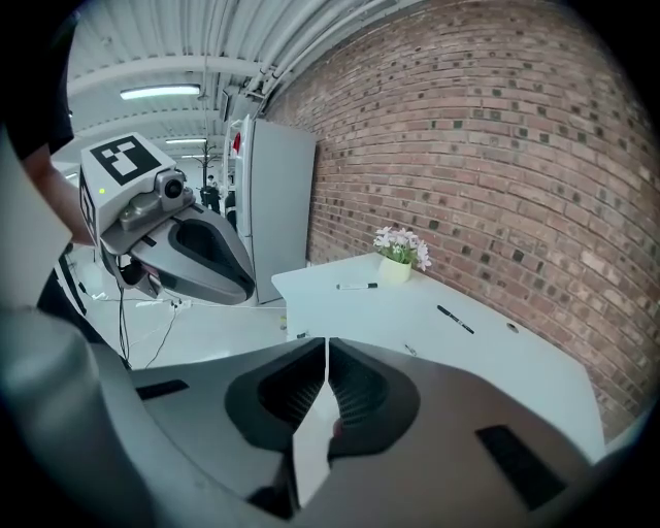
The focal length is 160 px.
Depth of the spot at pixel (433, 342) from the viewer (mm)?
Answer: 326
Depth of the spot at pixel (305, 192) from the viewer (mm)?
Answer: 1265
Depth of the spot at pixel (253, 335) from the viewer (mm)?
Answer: 1103
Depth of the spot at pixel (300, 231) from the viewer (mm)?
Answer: 1392
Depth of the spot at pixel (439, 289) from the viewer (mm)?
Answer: 573
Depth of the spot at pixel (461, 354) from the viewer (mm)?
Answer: 287
